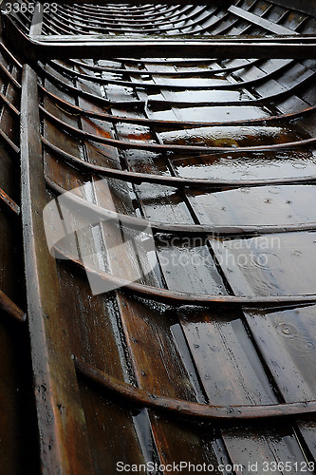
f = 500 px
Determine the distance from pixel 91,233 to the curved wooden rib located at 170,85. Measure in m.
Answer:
1.17
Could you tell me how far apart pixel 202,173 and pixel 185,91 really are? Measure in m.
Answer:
0.72
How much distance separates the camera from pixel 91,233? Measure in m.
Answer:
1.32
